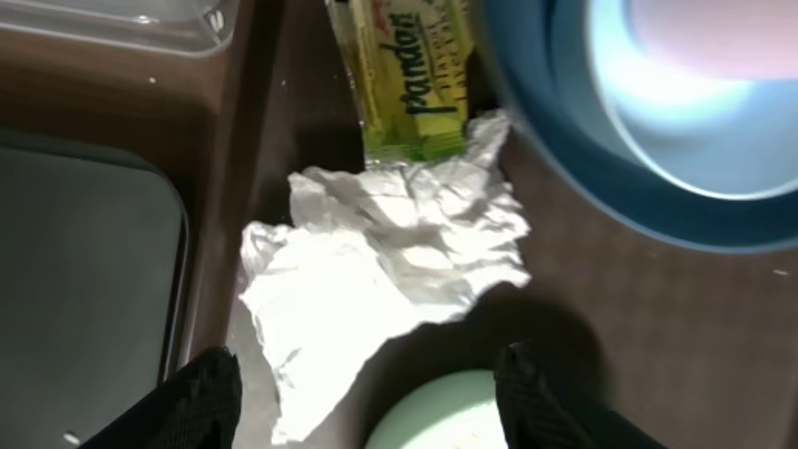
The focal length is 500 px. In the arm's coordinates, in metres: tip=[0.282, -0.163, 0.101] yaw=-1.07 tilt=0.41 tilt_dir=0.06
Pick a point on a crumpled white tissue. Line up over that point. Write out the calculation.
Crumpled white tissue: at (383, 264)
Where the gripper would land: (319, 272)
Offset right in the image ~ 0.021 m
Offset up in the image ~ 0.003 m
Image right, in the arm's axes = (cos(yaw), sin(yaw)) = (cos(-1.07), sin(-1.07)) = (0.480, -0.877)
Image up, in the arm's axes = (-sin(yaw), cos(yaw)) = (0.877, 0.480)
Move = offset right * image right + offset up * image up = 0.021 * (0.480, -0.877) + 0.003 * (0.877, 0.480) = (0.013, -0.017) m
Target = tip + move = (0.282, -0.163) + (0.013, -0.017) = (0.295, -0.180) m
Distance to move = sqrt(0.013**2 + (-0.017)**2) = 0.021 m
Already lined up (within 0.02 m)? 0.021 >= 0.02, so no
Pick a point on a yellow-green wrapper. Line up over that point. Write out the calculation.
Yellow-green wrapper: at (397, 42)
Where the gripper would land: (319, 272)
Offset right in the image ~ 0.029 m
Offset up in the image ~ 0.081 m
Image right, in the arm's axes = (cos(yaw), sin(yaw)) = (cos(-1.07), sin(-1.07)) = (0.480, -0.877)
Image up, in the arm's axes = (-sin(yaw), cos(yaw)) = (0.877, 0.480)
Move = offset right * image right + offset up * image up = 0.029 * (0.480, -0.877) + 0.081 * (0.877, 0.480) = (0.085, 0.013) m
Target = tip + move = (0.282, -0.163) + (0.085, 0.013) = (0.367, -0.150) m
Distance to move = sqrt(0.085**2 + 0.013**2) = 0.086 m
Already lined up (within 0.02 m)? 0.086 >= 0.02, so no
